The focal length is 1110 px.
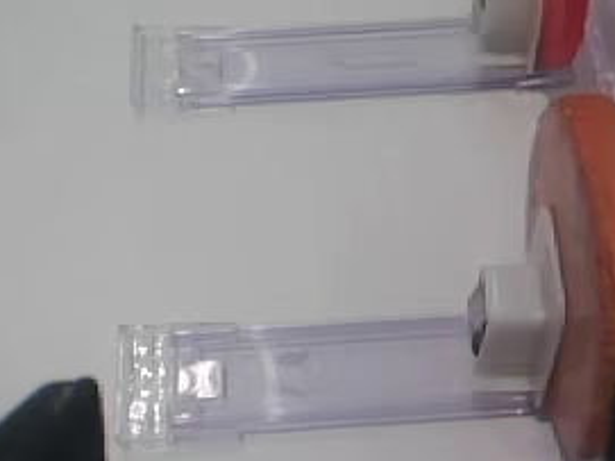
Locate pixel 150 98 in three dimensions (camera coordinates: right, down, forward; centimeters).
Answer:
(-5.7, -4.8, 40.4)

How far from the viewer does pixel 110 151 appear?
392mm

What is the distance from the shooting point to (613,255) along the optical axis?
252 millimetres

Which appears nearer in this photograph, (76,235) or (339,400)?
(339,400)

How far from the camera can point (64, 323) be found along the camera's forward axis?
0.36 meters

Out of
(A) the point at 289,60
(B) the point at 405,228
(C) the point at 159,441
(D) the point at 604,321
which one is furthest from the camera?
(A) the point at 289,60

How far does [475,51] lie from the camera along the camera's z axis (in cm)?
41.0

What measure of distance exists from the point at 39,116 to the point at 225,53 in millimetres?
71

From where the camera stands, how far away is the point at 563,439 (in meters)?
0.31

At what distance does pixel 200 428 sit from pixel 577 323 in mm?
120

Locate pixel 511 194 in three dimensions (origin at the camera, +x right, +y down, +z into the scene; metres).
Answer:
(0.070, -0.012, 0.376)

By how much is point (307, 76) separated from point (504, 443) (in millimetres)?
154

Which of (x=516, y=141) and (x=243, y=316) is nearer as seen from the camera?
(x=243, y=316)

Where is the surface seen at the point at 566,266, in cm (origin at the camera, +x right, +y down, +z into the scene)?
(6.7, 0.9, 28.7)

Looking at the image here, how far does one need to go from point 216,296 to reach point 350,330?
0.147ft

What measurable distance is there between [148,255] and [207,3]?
0.11m

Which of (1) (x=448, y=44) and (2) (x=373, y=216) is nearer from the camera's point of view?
(2) (x=373, y=216)

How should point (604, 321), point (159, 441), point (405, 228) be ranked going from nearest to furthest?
1. point (604, 321)
2. point (159, 441)
3. point (405, 228)

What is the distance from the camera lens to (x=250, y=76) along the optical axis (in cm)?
40.8

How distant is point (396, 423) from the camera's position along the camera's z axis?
333 mm

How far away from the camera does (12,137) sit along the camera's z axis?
39.7 centimetres

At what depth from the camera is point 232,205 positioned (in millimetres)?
378

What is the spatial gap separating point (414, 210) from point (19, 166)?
0.14m
